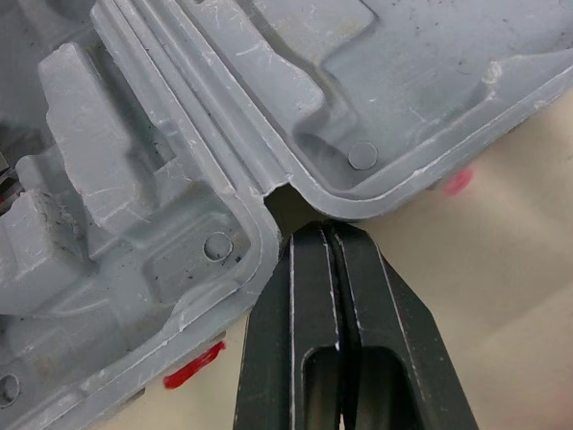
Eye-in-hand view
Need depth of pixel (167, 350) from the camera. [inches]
Roughly 3.3in
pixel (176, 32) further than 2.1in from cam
Yes
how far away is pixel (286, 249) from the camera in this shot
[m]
Roughly 0.085m
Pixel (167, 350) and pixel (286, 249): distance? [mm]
Roughly 35mm
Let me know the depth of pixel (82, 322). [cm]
Roughly 10.7cm
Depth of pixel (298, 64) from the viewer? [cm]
Roughly 10.4cm
